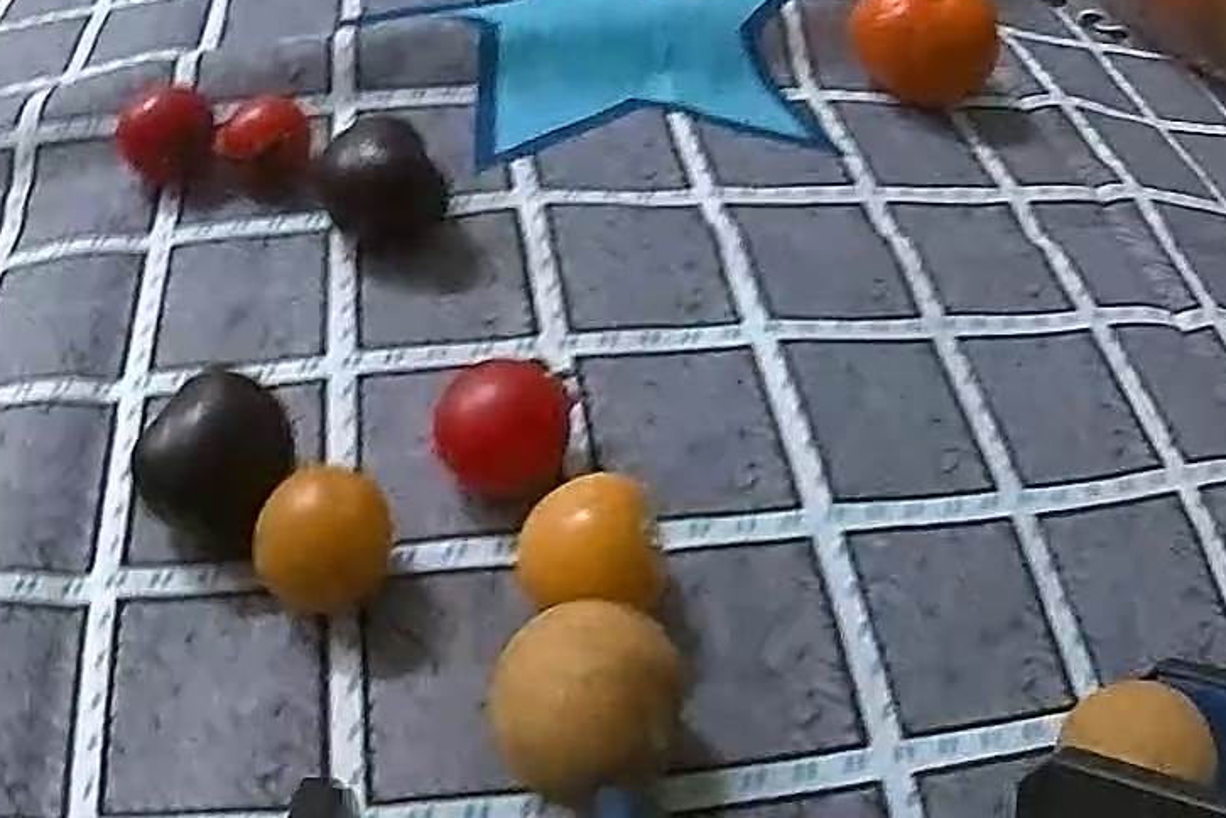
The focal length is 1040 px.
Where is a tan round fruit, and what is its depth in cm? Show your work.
Pixel: (585, 693)
Opposite edges: (557, 800), (607, 602)
Apparent span = √((607 - 557)² + (800 - 602)²) = 204 px
Actual span ≈ 2.6 cm
Distance from the camera = focal length × actual span / apparent span = 1040 × 2.6 / 204 = 13.3 cm
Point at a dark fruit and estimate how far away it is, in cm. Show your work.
Pixel: (218, 448)
Opposite edges: (173, 525), (256, 382)
Apparent span = √((256 - 173)² + (525 - 382)²) = 165 px
Actual span ≈ 2.5 cm
Distance from the camera = focal length × actual span / apparent span = 1040 × 2.5 / 165 = 15.8 cm
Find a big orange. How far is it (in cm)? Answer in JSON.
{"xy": [922, 21], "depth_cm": 21.6}
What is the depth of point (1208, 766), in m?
0.116
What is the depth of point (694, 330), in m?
0.189
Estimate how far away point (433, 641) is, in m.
0.155
